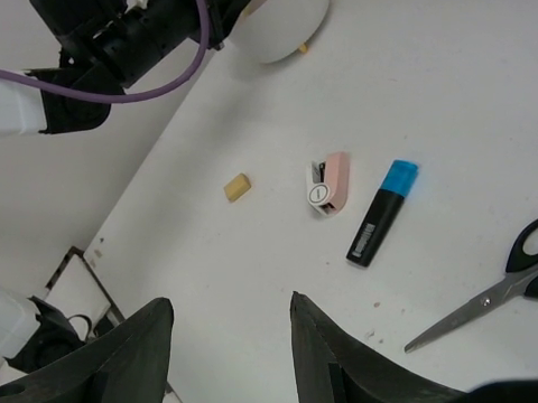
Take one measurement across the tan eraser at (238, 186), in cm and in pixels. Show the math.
Real span ≈ 3.6 cm
Edge pixels: (227, 197), (247, 178)
Span in the image = √((247 - 227)² + (197 - 178)²) = 28 px
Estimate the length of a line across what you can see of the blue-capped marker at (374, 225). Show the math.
Real span ≈ 10.4 cm
Edge pixels: (355, 262), (408, 162)
Span in the image = √((408 - 355)² + (262 - 162)²) = 113 px
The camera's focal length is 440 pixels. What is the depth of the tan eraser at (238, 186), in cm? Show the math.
Distance = focal length × real span / span in the image = 440 × 3.6 / 28 = 56.6 cm
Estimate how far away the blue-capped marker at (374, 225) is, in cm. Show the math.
Distance = focal length × real span / span in the image = 440 × 10.4 / 113 = 40.5 cm
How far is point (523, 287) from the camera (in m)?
0.313
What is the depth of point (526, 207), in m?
0.336
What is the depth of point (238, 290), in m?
0.500
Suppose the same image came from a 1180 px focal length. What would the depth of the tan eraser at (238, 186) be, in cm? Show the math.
Distance = focal length × real span / span in the image = 1180 × 3.6 / 28 = 151.7 cm
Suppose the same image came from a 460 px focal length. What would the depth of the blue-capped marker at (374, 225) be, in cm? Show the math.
Distance = focal length × real span / span in the image = 460 × 10.4 / 113 = 42.3 cm
